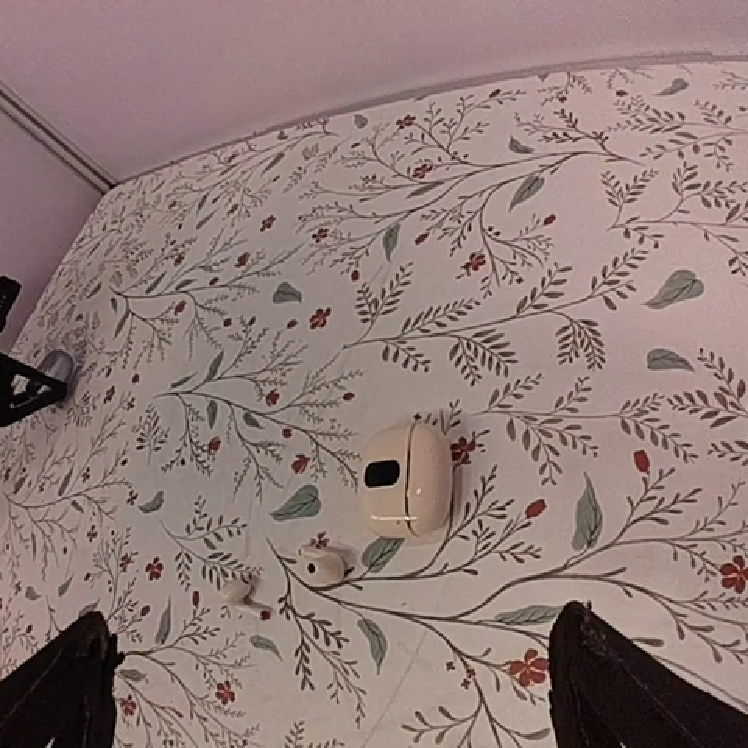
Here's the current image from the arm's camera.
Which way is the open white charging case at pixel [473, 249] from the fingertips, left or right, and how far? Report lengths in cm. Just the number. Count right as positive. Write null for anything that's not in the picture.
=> null
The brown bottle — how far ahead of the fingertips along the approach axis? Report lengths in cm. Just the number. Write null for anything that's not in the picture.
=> null
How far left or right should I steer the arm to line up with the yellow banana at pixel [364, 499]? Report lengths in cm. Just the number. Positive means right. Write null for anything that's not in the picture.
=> null
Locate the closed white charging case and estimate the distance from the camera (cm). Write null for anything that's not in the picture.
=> [405, 479], 22.9 cm
